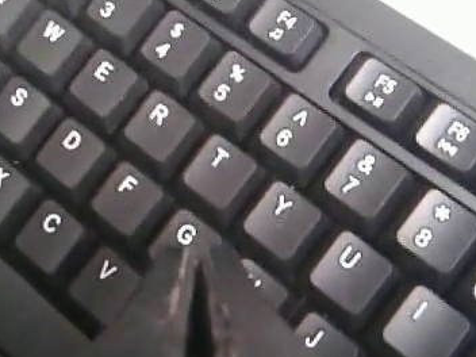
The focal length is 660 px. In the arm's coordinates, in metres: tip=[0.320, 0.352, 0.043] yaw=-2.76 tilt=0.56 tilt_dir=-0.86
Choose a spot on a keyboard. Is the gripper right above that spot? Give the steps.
Keyboard: at (96, 76)
Going straight down, the gripper lands at: (220, 315)
Error right in the image ~ -0.034 m
Error up in the image ~ 0.059 m
Image right, in the arm's axes = (cos(yaw), sin(yaw)) = (cos(-2.76), sin(-2.76)) = (-0.928, -0.372)
Image up, in the arm's axes = (-sin(yaw), cos(yaw)) = (0.372, -0.928)
Move = error right * image right + error up * image up = -0.034 * (-0.928, -0.372) + 0.059 * (0.372, -0.928) = (0.054, -0.042) m
Target = tip + move = (0.320, 0.352) + (0.054, -0.042) = (0.374, 0.310) m
Distance to move = sqrt(0.054**2 + (-0.042)**2) = 0.068 m
Lined up (within 0.02 m)? 0.068 >= 0.02, so no
